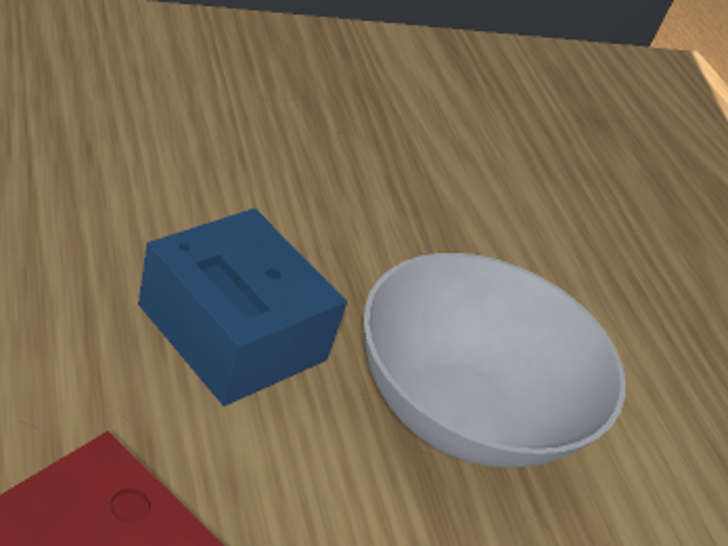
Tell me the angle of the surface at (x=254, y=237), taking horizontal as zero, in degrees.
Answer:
About 0°.
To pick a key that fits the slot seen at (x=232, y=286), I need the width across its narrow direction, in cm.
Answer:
About 1.6 centimetres.
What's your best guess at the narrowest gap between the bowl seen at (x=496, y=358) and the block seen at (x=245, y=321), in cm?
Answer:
About 1.0 centimetres.
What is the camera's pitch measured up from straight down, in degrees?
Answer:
About 51°.
